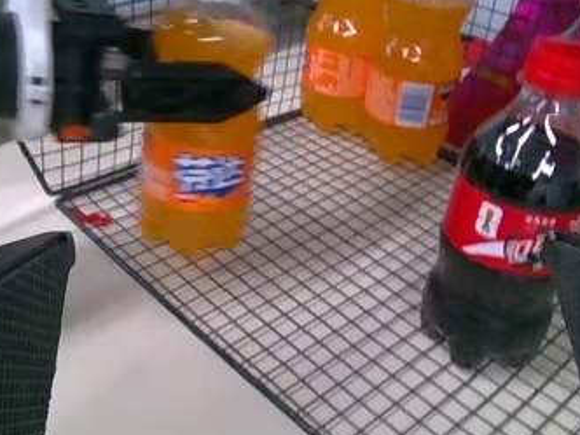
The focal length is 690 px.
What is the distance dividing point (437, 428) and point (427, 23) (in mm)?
251

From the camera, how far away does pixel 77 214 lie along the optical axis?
1.340 ft

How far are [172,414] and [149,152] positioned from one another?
0.139m

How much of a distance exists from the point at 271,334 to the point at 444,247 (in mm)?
94

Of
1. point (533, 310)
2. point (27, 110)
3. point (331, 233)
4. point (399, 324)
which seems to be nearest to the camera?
point (27, 110)

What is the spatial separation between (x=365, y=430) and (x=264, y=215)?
0.166 meters

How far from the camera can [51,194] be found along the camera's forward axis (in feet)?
1.386

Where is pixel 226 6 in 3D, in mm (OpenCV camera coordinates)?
(-31, -101, 329)

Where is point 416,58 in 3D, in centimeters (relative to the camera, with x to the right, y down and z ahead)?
(8.0, -10.2, 44.7)

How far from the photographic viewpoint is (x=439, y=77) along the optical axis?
1.482 feet

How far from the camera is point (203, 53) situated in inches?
12.74

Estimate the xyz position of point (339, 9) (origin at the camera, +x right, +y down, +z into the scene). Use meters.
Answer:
(0.034, -0.144, 0.482)

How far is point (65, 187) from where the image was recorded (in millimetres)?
425

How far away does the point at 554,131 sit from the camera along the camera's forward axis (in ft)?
0.932

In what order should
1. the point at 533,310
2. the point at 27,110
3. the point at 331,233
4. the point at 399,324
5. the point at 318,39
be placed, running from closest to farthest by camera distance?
the point at 27,110 < the point at 533,310 < the point at 399,324 < the point at 331,233 < the point at 318,39

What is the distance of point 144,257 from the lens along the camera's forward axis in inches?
15.01

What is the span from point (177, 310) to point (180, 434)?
76 mm

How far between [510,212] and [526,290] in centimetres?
3.9

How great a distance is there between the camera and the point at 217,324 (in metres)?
0.345

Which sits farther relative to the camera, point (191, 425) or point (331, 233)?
point (331, 233)

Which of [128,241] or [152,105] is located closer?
[152,105]

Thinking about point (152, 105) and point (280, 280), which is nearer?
point (152, 105)

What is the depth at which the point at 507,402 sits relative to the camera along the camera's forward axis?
324 mm
